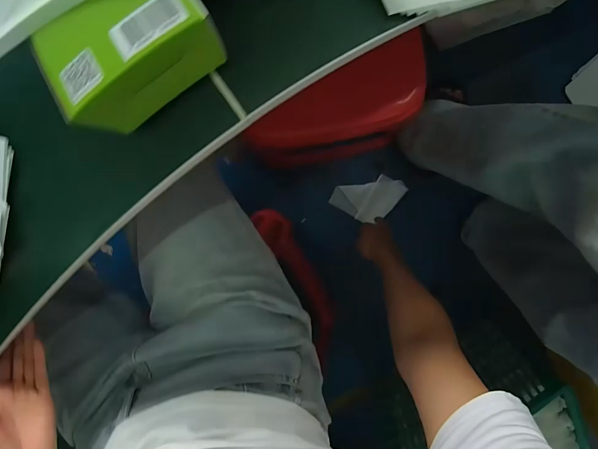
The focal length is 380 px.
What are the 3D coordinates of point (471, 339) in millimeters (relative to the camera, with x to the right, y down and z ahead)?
(458, 292, 899)

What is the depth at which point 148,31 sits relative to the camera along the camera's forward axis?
0.376 feet

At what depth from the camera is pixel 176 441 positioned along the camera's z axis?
0.27m

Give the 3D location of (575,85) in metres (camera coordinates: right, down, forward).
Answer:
(0.733, -0.414, 0.778)

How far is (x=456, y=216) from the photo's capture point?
892 millimetres

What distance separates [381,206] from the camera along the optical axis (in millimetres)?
914

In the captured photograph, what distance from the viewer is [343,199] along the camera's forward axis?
35.93 inches

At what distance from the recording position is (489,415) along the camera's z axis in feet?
0.75

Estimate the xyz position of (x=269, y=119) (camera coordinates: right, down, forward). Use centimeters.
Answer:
(-3.6, -12.7, 44.7)

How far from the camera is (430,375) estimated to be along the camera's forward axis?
0.32 m

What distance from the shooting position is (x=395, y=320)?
44.9cm

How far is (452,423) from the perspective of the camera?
24.5cm
